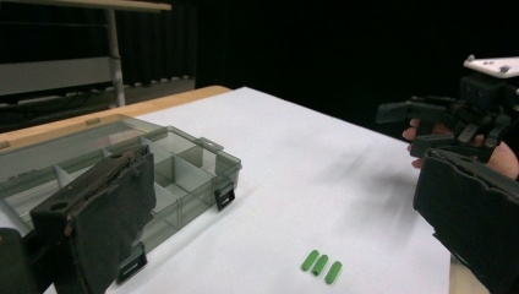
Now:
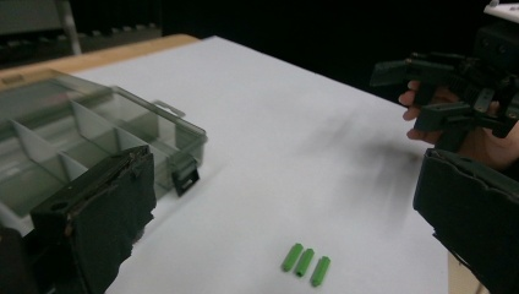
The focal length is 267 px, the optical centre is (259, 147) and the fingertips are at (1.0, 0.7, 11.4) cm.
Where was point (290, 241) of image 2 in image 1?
[308, 248]
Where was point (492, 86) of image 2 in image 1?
[476, 122]
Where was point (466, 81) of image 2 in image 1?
[456, 119]
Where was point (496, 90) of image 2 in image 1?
[480, 125]
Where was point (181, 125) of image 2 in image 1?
[221, 156]
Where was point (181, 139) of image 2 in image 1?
[220, 167]
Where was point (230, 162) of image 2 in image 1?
[259, 187]
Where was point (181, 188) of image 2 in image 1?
[221, 204]
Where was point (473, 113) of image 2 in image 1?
[457, 143]
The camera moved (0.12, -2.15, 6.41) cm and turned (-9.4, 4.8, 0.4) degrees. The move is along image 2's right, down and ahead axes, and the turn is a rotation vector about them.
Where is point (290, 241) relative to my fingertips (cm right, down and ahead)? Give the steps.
Match in image 1: (308, 248)
Lens distortion: small
Corrected for the turn = (308, 248) rotated by (9.4, -4.8, -0.4) degrees = (284, 199)
Parallax in y = 199 - 241 = -42 px
Pixels from centre = 199 - 147 = 52 px
Depth = (focal length * move down - pixels from centre * move ahead) / parallax = (267 * (-2.15) - 52 * 6.41) / (-42) = (-574.05 - 333.32) / (-42) = -907.37 / (-42) = 21.6 cm
Right of the camera = (x - centre x) * depth / focal length = (290 - 259) * 21.6 / 267 = 2.5 cm
Down from the camera = (y - centre y) * depth / focal length = (241 - 147) * 21.6 / 267 = 7.6 cm
Offset = (right, down, depth) - fingertips = (2.5, 7.6, 21.6) - (1.0, 0.7, 11.4) = (1.5, 6.9, 10.2) cm
Between the fingers? no
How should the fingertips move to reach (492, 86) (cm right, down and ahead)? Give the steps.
Match in image 1: (476, 122)
Lens distortion: small
Corrected for the turn = (476, 122) rotated by (9.4, -4.8, -0.4) degrees = (446, 78)
Parallax in x = 446 - 492 = -46 px
Pixels from centre = 446 - 259 = 187 px
Depth = (focal length * move right - pixels from centre * move ahead) / parallax = (267 * 0.12 - 187 * 6.41) / (-46) = (32.04 - 1198.67) / (-46) = -1166.63 / (-46) = 25.4 cm
Right of the camera: about 22.5 cm
Down from the camera: about -5.9 cm
Offset = (right, down, depth) - fingertips = (22.5, -5.9, 25.4) - (1.0, 0.7, 11.4) = (21.5, -6.6, 14.0) cm
Between the fingers? no
